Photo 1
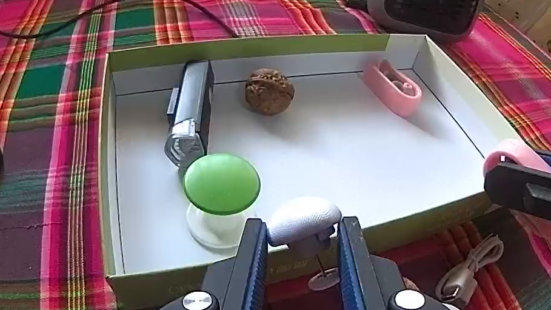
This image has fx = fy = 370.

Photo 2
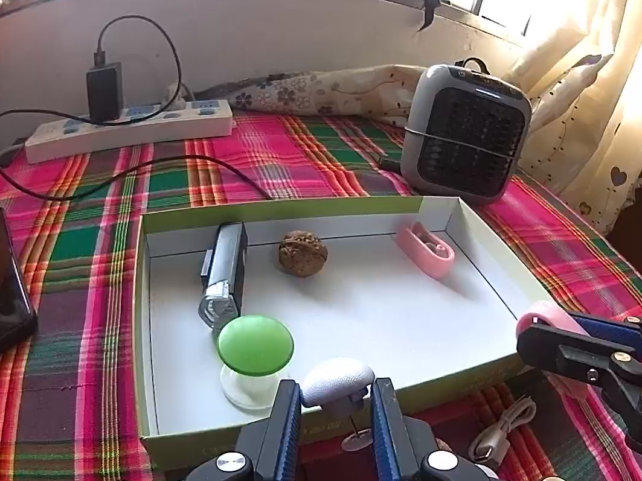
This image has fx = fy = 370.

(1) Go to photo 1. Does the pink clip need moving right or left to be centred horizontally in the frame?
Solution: left
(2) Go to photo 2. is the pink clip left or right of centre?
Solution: right
